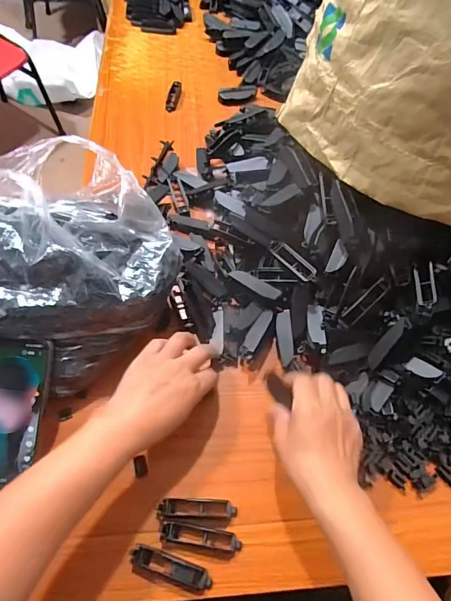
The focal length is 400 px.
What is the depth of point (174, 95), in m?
0.73
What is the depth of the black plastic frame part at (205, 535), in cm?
37.9
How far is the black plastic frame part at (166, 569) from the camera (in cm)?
36.2
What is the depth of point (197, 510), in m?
0.39
